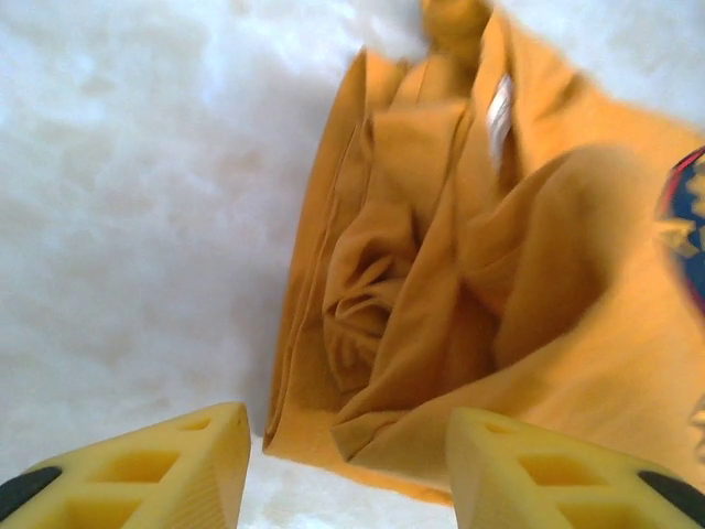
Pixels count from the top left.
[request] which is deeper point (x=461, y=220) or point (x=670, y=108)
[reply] point (x=670, y=108)
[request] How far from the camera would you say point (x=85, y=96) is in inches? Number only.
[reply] 7.2
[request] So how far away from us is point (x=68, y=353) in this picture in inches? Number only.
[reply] 6.3
